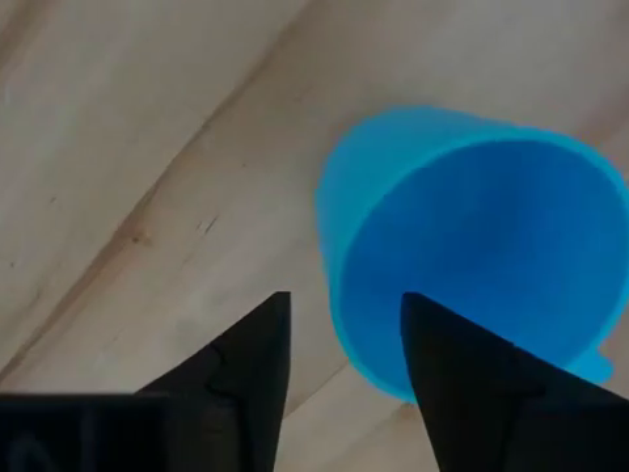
the surface at 38,118 z-depth: 17.7 centimetres
depth reading for the surface at 372,172: 12.4 centimetres
estimated depth of the surface at 619,291: 12.3 centimetres
the surface at 248,79 camera range: 17.9 centimetres
closer one (the surface at 414,125, the surface at 535,43): The surface at 414,125
depth reading for the surface at 266,84: 18.0 centimetres
